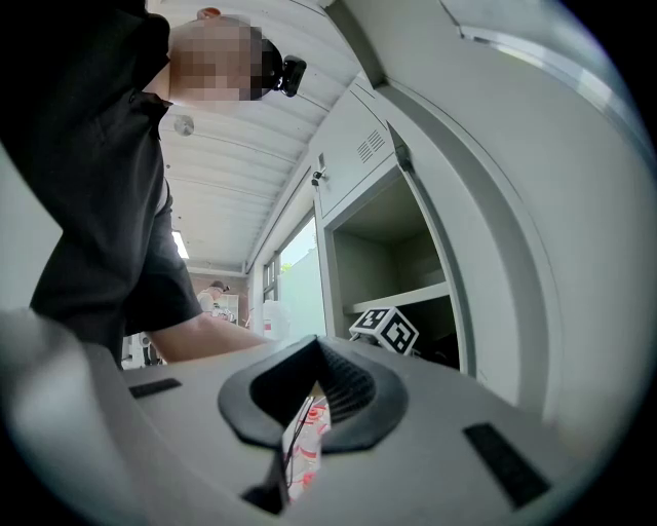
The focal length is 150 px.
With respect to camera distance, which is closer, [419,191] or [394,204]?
[419,191]

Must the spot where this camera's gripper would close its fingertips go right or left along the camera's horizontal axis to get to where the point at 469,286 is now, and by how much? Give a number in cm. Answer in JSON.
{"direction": "right", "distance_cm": 16.6}

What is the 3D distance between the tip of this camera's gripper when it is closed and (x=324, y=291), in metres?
0.277

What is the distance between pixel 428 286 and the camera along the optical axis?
1.651 feet

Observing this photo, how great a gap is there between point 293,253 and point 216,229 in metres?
1.744

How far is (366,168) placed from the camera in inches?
12.12

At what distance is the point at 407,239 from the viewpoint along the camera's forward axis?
590mm

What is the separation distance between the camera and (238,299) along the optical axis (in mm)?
3931

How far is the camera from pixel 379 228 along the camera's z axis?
0.466 metres

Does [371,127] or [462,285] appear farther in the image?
[371,127]

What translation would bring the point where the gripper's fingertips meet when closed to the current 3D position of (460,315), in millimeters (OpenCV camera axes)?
(169, 12, 39)

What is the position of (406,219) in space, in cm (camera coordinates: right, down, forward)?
(24.8, -12.9, 43.6)

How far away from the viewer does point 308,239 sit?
94.51 inches

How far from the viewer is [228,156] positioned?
1.531 metres

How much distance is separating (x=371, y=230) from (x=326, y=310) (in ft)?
0.915

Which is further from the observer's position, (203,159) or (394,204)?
(203,159)

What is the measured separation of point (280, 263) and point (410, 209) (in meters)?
3.155

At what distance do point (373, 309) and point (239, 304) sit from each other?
4503mm

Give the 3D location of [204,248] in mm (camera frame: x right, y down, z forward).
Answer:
(-3034, -340, 3348)

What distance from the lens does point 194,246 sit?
3168mm

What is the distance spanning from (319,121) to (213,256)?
4133mm

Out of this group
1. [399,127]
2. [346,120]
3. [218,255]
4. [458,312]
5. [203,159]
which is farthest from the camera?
[218,255]

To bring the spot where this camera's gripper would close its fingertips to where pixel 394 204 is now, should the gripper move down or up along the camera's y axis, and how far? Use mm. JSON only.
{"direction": "up", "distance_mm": 194}

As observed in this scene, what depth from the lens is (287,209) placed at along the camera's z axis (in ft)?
7.303

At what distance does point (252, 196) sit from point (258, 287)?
2.271 metres

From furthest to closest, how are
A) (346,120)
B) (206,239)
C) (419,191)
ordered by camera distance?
(206,239)
(346,120)
(419,191)

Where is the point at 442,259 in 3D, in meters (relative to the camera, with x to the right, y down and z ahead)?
(0.151, -0.003, 0.171)
